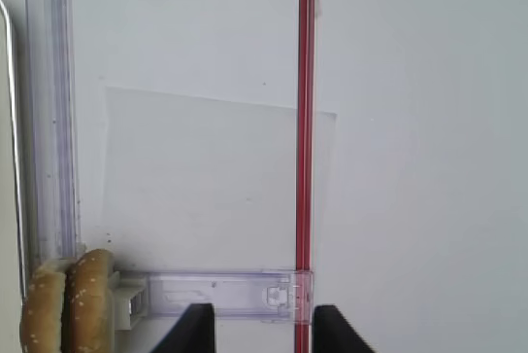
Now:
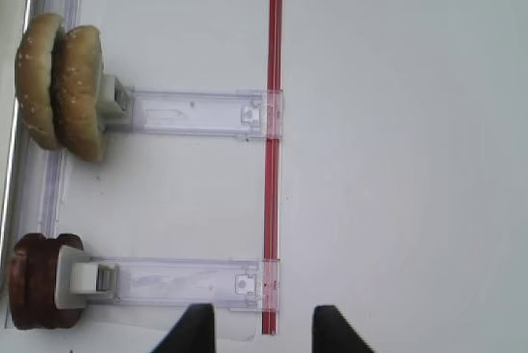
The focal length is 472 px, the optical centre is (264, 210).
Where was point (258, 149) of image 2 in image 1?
[286, 331]
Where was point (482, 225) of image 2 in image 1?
out of view
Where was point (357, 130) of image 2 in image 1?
[394, 310]
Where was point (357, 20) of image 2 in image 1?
[401, 180]
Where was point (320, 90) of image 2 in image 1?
[355, 265]
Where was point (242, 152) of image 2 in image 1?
[268, 335]
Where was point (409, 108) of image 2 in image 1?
[453, 284]
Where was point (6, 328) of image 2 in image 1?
out of view
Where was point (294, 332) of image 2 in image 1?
out of view
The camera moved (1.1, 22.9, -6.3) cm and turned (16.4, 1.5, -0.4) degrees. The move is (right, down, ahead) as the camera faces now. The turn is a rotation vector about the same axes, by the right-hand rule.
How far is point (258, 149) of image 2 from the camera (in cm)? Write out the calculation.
Same point in image 1: (286, 331)
Lens distortion: small
Without the rotation = (286, 331) rotated by (-16.4, -1.5, 0.4) degrees = (274, 491)
Parallax in y = 491 - 149 = 342 px
Pixels from centre = 491 - 210 = 281 px
Depth = (focal length * move down - pixels from centre * move ahead) / parallax = (472 * 22.9 - 281 * (-6.3)) / 342 = (10808.8 - (-1770.3)) / 342 = 12579.1 / 342 = 36.8 cm
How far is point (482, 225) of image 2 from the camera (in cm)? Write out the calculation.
Same point in image 1: out of view, so can't triangulate
Estimated depth: about 36.2 cm
